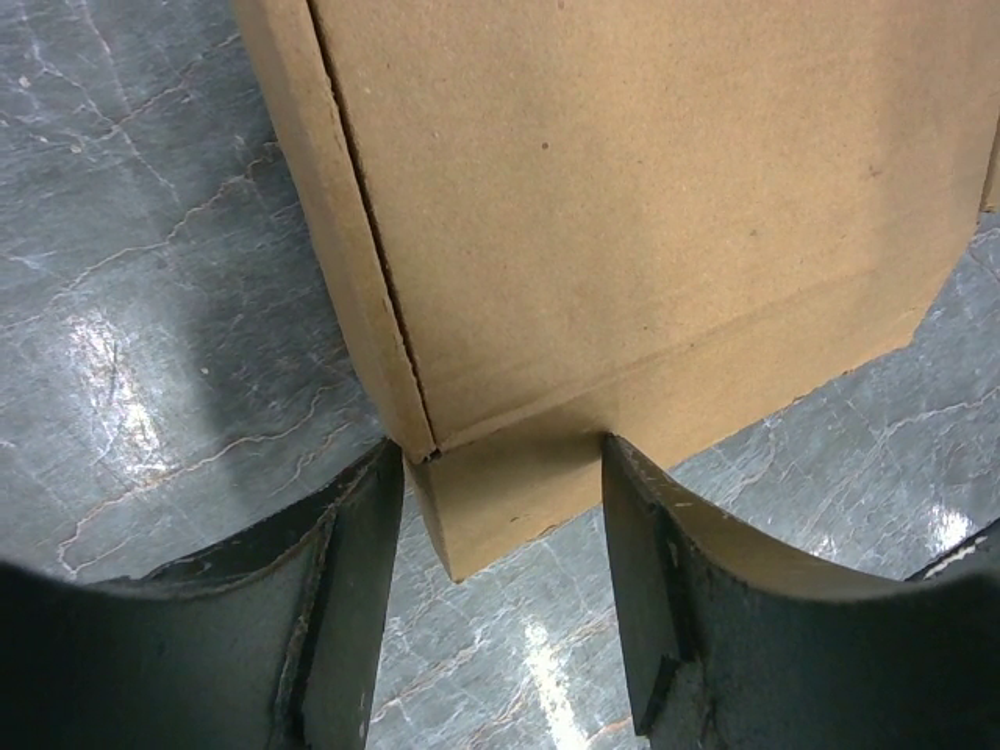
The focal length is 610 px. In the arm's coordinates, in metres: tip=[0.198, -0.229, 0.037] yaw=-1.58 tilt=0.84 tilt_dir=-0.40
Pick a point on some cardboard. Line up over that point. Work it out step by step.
Cardboard: pixel (641, 219)
Spot straight below the gripper: (499, 456)
Error right in the image ≈ 0.019 m
Error up in the image ≈ 0.053 m
Image right, in the arm's axes = (cos(yaw), sin(yaw)) = (cos(-1.58), sin(-1.58)) = (-0.009, -1.000)
Image up, in the arm's axes = (-sin(yaw), cos(yaw)) = (1.000, -0.009)
Move = error right * image right + error up * image up = 0.019 * (-0.009, -1.000) + 0.053 * (1.000, -0.009) = (0.053, -0.019) m
New position = tip + move = (0.198, -0.229) + (0.053, -0.019) = (0.251, -0.248) m
Distance to move = sqrt(0.053^2 + (-0.019)^2) = 0.056 m
Lined up to begin with (within 0.02 m)? 0.056 >= 0.02, so no
